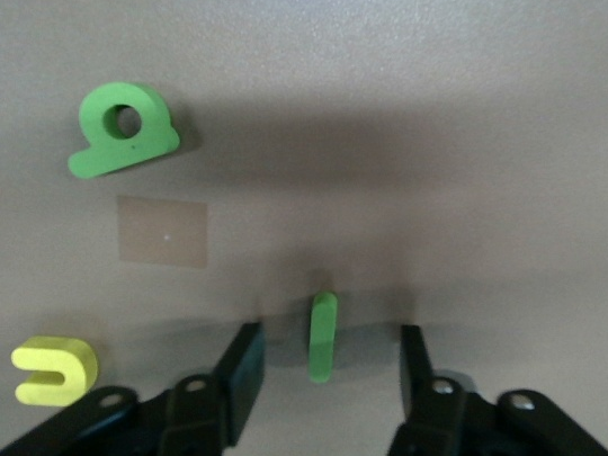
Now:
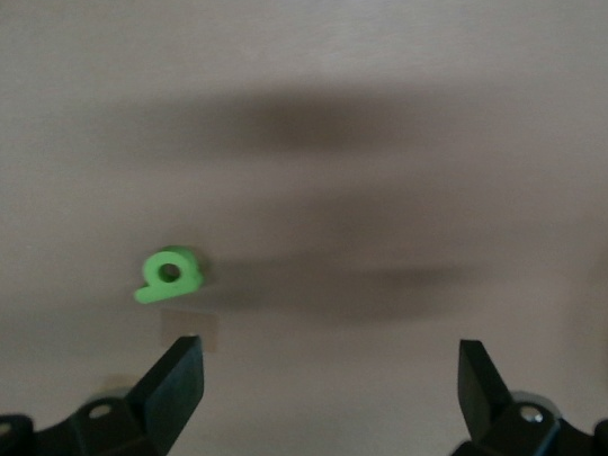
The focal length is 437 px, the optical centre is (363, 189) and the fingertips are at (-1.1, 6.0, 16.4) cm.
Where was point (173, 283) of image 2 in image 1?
[131, 141]
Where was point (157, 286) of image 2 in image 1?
[103, 147]
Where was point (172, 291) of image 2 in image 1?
[130, 154]
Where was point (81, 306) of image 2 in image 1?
out of view
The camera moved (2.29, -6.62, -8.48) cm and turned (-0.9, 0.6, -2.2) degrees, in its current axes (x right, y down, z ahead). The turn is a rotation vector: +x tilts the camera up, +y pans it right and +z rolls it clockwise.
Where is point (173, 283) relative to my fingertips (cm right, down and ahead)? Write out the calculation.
In image 1: (131, 141)
Lens distortion: small
Corrected for the turn = (131, 141) rotated by (0.9, -0.6, 2.2) degrees = (127, 125)
Shift in y = 125 − 283 = -158 px
Pixels from centre = 125 − 189 = -64 px
Depth = (focal length × move down − pixels from centre × move ahead) / shift = (437 × (-6.62) − (-64) × (-8.48)) / (-158) = (-2892.94 − 542.72) / (-158) = -3435.66 / (-158) = 21.7 cm
Right of the camera = (x − centre x) × depth / focal length = (173 − 363) × 21.7 / 437 = -9.4 cm
Down from the camera = (y − centre y) × depth / focal length = (283 − 189) × 21.7 / 437 = 4.7 cm
Offset = (right, down, depth) − fingertips = (-9.4, 4.7, 21.7) − (-1.1, 6.0, 16.4) = (-8.3, -1.3, 5.3) cm
If I closed now, would that point be between the fingertips? no
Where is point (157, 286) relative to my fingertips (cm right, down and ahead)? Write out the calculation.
In image 1: (103, 147)
Lens distortion: small
Corrected for the turn = (103, 147) rotated by (0.9, -0.6, 2.2) degrees = (98, 130)
Shift in y = 130 − 286 = -156 px
Pixels from centre = 130 − 189 = -59 px
Depth = (focal length × move down − pixels from centre × move ahead) / shift = (437 × (-6.62) − (-59) × (-8.48)) / (-156) = (-2892.94 − 500.32) / (-156) = -3393.26 / (-156) = 21.8 cm
Right of the camera = (x − centre x) × depth / focal length = (157 − 363) × 21.8 / 437 = -10.3 cm
Down from the camera = (y − centre y) × depth / focal length = (286 − 189) × 21.8 / 437 = 4.8 cm
Offset = (right, down, depth) − fingertips = (-10.3, 4.8, 21.8) − (-1.1, 6.0, 16.4) = (-9.2, -1.2, 5.4) cm
If I closed now, would that point be between the fingertips? no
